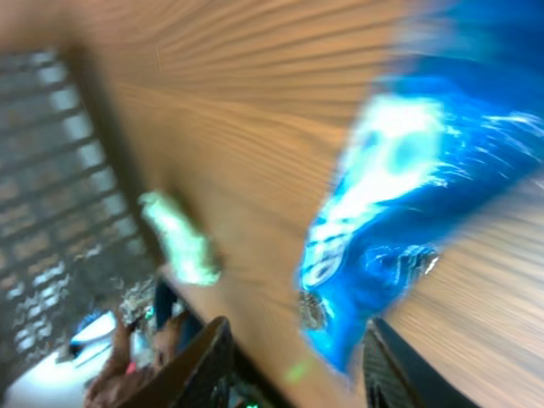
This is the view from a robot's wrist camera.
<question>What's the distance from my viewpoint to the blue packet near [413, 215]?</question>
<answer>roughly 12.5 centimeters</answer>
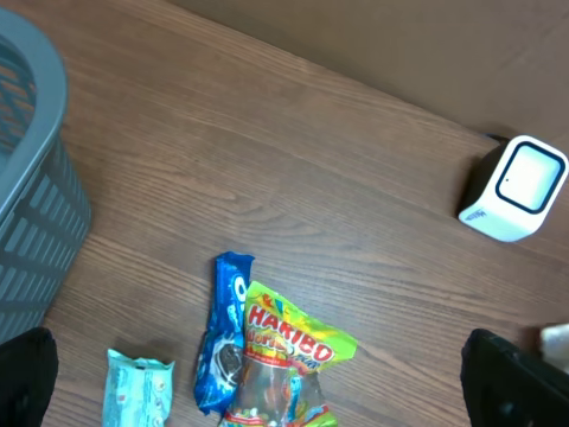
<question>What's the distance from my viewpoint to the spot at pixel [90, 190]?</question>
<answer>roughly 49.0 centimeters</answer>
